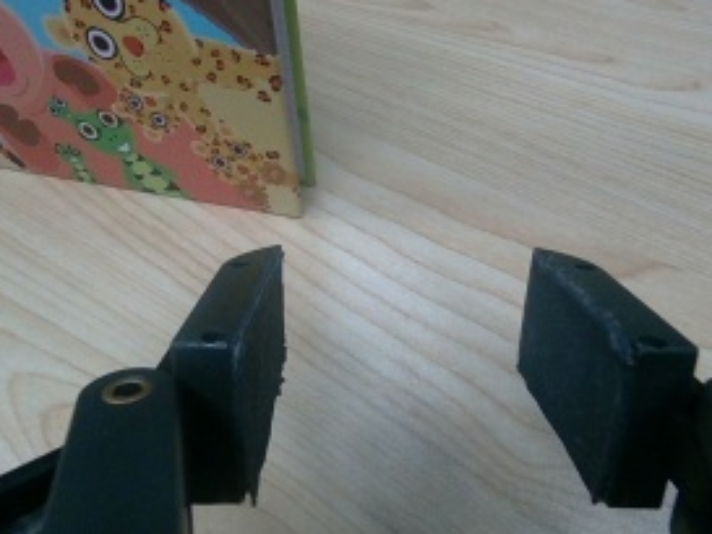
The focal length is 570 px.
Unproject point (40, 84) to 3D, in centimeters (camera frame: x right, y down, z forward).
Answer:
(-9.4, -5.4, 16.6)

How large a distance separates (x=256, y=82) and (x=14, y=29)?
72mm

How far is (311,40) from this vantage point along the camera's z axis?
0.800ft

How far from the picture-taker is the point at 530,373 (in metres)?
0.098

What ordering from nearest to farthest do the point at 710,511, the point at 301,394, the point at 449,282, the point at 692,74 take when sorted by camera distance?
1. the point at 710,511
2. the point at 301,394
3. the point at 449,282
4. the point at 692,74

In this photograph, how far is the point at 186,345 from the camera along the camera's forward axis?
0.070 m

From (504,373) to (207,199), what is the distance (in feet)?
0.345

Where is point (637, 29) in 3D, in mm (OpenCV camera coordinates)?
(120, -101, 241)

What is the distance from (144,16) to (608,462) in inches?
5.54

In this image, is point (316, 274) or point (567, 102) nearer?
point (316, 274)

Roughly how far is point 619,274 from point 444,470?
0.076 meters

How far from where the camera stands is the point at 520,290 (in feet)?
0.515

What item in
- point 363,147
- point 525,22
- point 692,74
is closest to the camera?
point 363,147

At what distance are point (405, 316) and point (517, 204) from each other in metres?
0.056

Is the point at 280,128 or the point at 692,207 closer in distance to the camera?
the point at 280,128

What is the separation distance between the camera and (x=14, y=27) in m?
0.154

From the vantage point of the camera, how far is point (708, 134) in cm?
19.7

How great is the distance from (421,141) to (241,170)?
2.60 inches

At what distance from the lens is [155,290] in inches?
6.33

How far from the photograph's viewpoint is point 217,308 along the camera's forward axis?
8.0 centimetres

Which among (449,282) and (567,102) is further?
(567,102)

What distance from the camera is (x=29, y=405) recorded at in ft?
0.456

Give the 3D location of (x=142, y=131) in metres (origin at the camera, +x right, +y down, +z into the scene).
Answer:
(-0.064, -0.041, 0.168)
